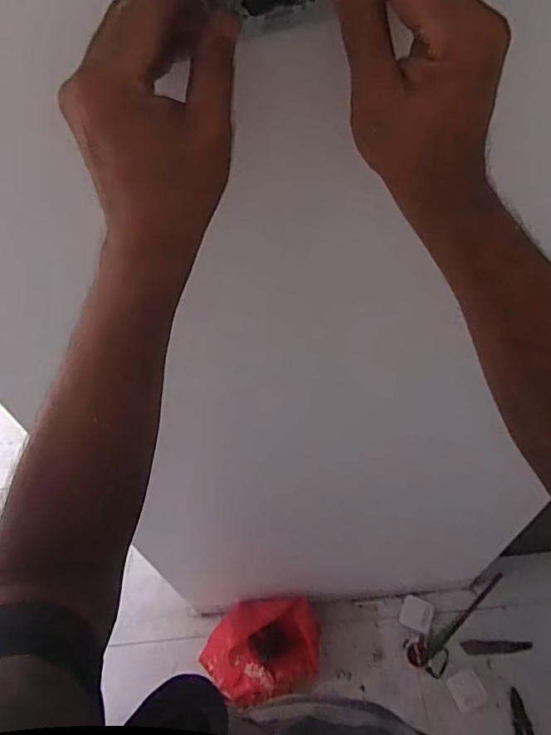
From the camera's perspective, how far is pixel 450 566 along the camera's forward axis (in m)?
1.361

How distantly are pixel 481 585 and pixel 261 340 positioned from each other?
90.5 cm

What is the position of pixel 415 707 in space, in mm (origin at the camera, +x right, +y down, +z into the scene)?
(345, 838, 1274)

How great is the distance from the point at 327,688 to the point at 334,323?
0.926 m

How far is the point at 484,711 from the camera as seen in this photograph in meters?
1.247

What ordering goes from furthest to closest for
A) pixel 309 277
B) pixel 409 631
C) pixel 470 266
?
pixel 409 631 → pixel 309 277 → pixel 470 266

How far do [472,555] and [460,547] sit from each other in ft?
0.119

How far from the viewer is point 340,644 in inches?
53.51

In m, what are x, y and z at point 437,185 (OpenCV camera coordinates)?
(0.084, -0.094, 0.266)

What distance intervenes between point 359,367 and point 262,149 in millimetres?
545

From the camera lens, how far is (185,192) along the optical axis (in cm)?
25.9

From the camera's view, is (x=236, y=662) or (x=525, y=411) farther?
(x=236, y=662)

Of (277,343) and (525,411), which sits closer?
(525,411)

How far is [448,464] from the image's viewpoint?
1332 millimetres

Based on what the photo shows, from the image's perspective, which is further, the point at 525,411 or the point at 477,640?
the point at 477,640

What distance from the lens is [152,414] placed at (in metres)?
0.335

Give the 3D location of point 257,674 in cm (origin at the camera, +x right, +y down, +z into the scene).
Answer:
(-4.1, 70.1, 118.1)

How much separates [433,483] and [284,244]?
71.6cm

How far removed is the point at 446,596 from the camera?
4.496 ft

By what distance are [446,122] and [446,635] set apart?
144.6cm

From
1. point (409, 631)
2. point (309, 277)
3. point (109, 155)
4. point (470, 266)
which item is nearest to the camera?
point (109, 155)

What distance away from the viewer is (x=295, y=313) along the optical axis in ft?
4.037

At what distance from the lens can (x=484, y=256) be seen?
288 mm
